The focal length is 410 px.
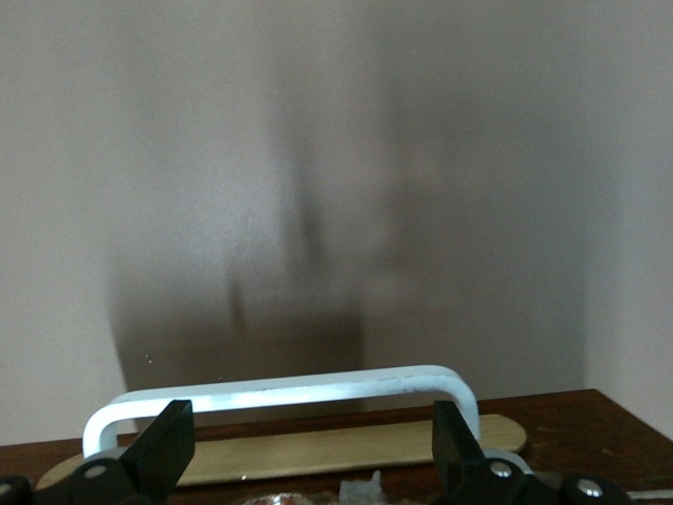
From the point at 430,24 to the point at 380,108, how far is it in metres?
0.062

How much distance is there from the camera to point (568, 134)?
0.280 meters

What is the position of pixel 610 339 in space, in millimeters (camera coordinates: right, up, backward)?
(208, -63, -311)

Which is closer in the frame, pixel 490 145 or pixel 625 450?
pixel 625 450

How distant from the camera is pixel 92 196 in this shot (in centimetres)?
28.3

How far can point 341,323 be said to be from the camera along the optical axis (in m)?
0.305

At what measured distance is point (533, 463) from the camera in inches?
7.86

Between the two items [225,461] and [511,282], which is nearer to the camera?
[225,461]

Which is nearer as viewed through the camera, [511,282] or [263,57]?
[263,57]

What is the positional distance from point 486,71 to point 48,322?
36.1cm

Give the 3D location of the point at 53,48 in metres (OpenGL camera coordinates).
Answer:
(-0.187, 0.136, -0.264)

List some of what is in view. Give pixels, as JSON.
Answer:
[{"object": "drawer", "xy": [588, 431]}]

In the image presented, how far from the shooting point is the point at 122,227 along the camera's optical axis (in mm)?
288

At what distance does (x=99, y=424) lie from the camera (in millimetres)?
173

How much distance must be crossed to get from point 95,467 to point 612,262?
332mm

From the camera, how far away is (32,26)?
26.1 centimetres

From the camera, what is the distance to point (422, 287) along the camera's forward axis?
0.987 feet

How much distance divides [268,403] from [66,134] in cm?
23.7
